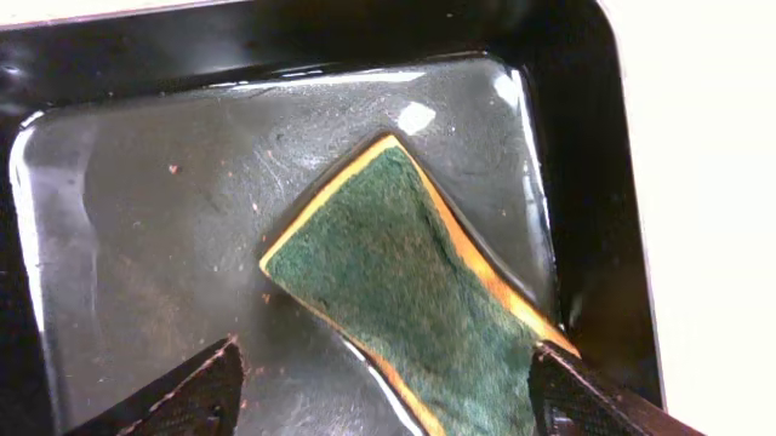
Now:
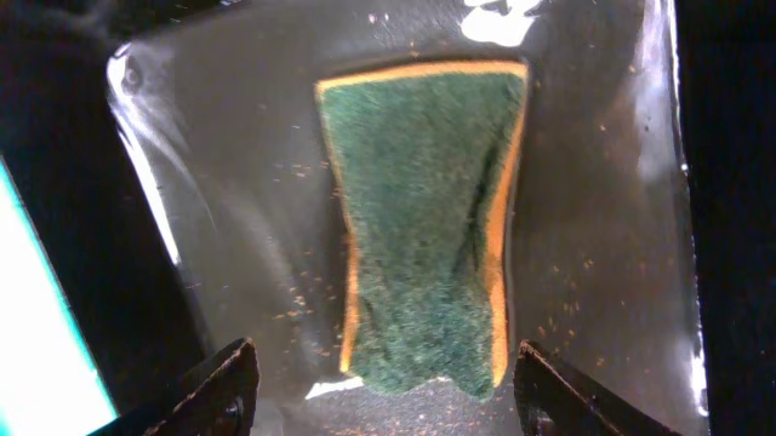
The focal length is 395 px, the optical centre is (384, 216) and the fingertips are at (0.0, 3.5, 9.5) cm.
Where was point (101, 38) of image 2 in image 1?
[8, 111]
